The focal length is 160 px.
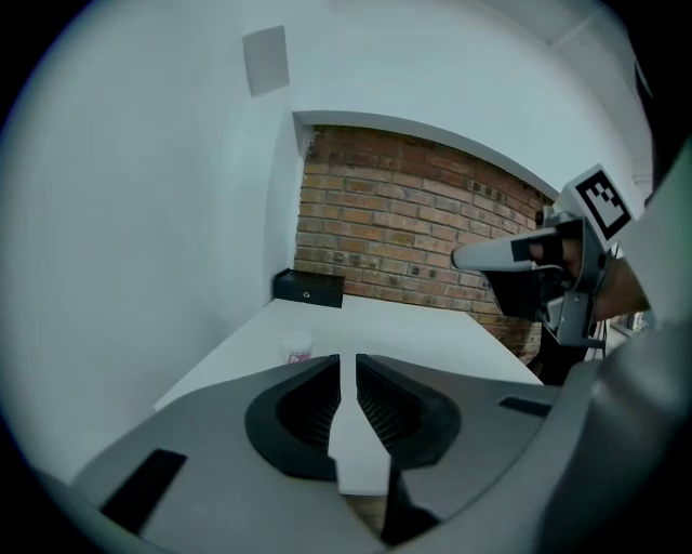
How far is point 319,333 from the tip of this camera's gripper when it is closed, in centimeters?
30.8

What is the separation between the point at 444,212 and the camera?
1.884 feet

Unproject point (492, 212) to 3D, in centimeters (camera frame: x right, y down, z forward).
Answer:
(63.3, -27.7, 55.2)

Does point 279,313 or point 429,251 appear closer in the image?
point 279,313

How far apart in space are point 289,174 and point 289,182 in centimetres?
2.7

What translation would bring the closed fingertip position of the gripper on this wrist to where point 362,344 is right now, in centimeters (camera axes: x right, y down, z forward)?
(2.8, 11.4, 26.6)

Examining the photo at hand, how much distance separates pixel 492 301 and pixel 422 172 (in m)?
0.678

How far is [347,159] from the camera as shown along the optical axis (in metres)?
0.554

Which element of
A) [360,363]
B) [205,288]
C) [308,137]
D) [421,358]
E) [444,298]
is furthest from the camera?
[444,298]

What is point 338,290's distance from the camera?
0.526m

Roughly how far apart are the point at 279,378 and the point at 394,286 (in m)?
0.626

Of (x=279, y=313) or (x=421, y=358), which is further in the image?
(x=279, y=313)

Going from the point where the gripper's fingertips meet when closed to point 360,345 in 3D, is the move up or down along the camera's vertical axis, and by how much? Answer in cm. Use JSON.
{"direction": "down", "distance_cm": 11.4}

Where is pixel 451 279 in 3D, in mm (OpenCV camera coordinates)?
(442, 18, 632)

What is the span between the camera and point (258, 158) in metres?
0.387

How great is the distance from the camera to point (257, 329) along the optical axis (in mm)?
362

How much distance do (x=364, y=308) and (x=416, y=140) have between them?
696mm

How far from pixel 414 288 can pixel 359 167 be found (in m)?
0.532

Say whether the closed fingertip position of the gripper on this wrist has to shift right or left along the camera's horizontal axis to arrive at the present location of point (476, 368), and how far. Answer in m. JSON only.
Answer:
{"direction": "right", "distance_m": 0.307}

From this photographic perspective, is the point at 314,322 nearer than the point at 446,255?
Yes

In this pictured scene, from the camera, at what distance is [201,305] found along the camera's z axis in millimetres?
384

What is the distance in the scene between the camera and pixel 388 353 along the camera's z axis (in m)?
0.355

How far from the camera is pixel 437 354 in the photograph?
1.189 feet

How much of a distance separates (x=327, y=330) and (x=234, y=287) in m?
0.348

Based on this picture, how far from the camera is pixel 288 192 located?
1.714ft

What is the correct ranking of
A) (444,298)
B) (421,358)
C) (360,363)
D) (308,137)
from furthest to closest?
(444,298), (308,137), (421,358), (360,363)

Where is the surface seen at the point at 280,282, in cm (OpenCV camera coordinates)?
(-22.5, 2.5, 52.2)
